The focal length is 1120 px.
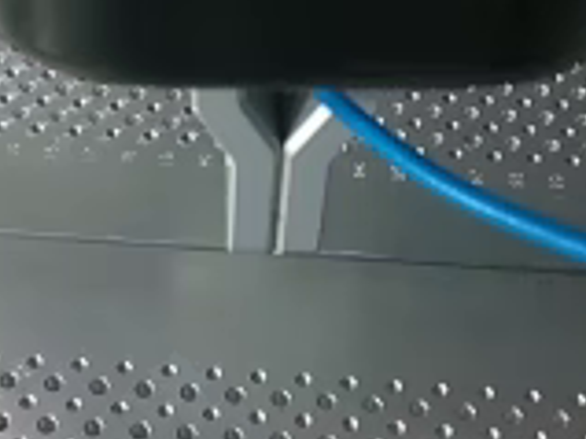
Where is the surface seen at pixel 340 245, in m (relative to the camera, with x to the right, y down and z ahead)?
(0.023, 0.012, 0.549)

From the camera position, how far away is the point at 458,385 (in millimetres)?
507

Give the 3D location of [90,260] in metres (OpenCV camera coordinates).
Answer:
(-0.097, 0.020, 0.529)

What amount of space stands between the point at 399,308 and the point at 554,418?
82mm

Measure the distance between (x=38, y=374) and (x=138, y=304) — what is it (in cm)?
5.7

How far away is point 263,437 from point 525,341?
0.431ft

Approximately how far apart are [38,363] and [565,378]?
235 mm

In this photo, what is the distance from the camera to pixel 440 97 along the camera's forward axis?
61.8cm

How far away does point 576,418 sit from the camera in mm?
502

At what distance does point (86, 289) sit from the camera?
51.9 centimetres

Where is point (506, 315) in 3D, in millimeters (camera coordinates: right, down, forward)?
(98, 44, 533)

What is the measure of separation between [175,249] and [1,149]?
109 mm

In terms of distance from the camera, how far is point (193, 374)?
0.497 meters

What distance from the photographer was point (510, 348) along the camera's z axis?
0.522m

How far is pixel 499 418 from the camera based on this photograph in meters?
0.499

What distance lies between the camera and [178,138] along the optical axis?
0.582 m

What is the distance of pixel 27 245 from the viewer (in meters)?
0.531
